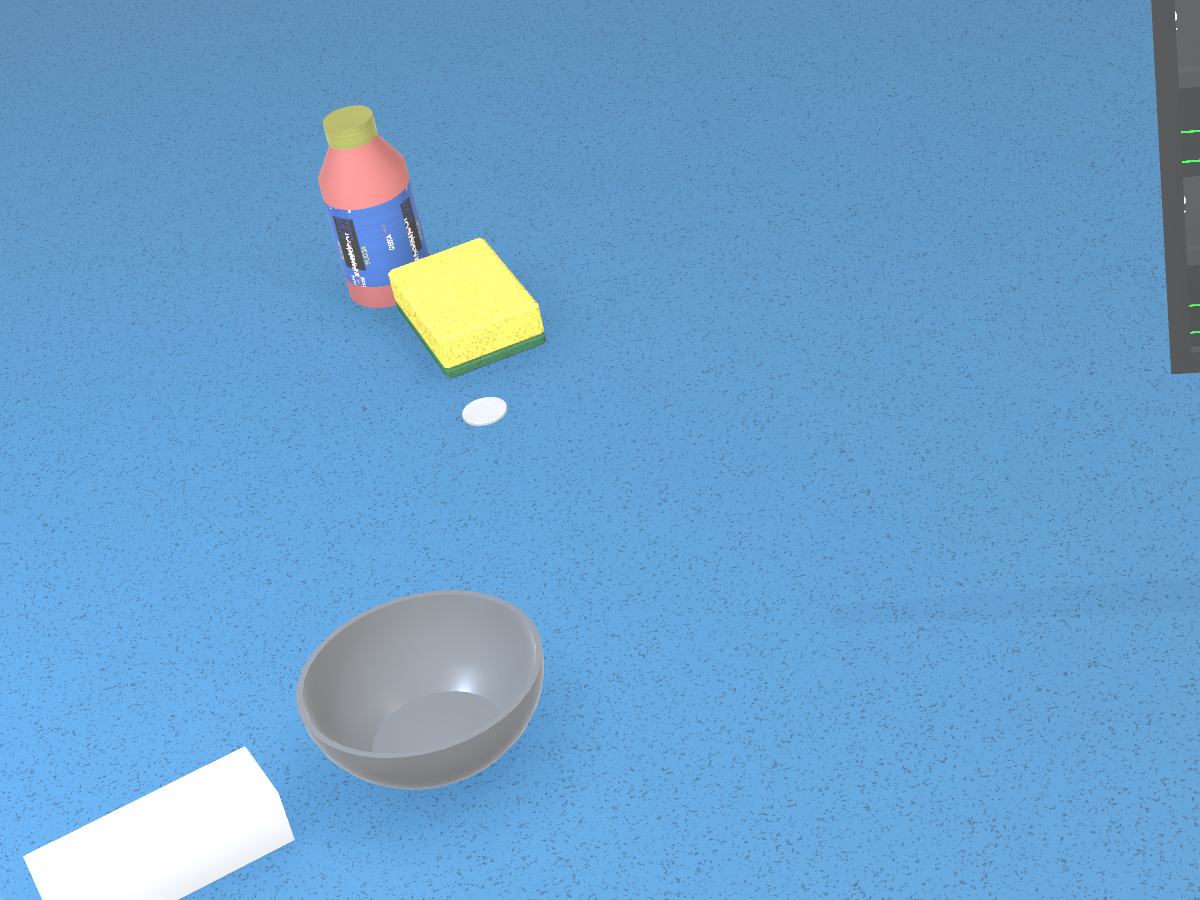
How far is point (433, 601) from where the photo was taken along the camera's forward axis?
1.165m

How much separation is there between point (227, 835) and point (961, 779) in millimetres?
326

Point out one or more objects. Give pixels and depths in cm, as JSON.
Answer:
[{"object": "coin", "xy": [484, 411], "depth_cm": 136.5}, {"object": "bottle", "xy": [368, 205], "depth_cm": 144.1}]

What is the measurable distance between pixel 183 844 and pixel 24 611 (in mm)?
262

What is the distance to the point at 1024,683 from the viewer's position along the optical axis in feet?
3.631

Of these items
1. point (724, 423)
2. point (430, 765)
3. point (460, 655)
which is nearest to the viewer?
point (430, 765)

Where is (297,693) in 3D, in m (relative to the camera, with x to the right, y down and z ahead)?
(-0.139, 0.112, 1.122)

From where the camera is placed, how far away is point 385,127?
1.679 m

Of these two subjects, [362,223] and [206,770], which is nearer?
[206,770]

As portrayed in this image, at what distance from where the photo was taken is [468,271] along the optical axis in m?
1.443

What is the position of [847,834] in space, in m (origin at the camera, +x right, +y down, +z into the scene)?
(0.107, 0.166, 1.049)

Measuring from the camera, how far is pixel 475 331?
4.567 feet

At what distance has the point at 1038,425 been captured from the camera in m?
1.264

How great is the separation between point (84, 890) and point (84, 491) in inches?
14.29

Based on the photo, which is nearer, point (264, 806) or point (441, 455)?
point (264, 806)

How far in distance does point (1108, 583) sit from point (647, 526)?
240 mm

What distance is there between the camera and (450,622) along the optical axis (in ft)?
3.834

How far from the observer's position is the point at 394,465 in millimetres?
1341
